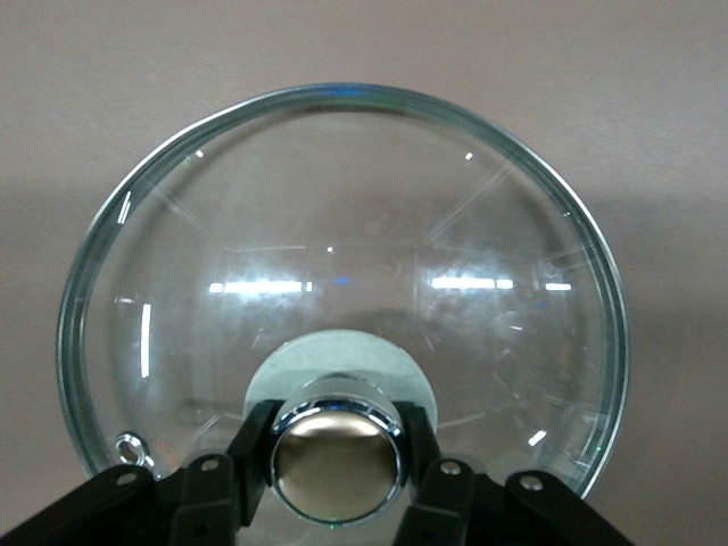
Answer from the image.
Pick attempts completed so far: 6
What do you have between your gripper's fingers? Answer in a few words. The knob of a glass lid
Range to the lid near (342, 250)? 202 mm
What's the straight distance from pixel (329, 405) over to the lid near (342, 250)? 86 mm
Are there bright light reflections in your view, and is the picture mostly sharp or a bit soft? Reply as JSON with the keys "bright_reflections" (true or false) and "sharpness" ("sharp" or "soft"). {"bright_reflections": true, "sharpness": "soft"}
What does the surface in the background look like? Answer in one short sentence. It is a plain, smooth beige-brown surface.
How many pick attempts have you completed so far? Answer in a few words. 6 pick attempts
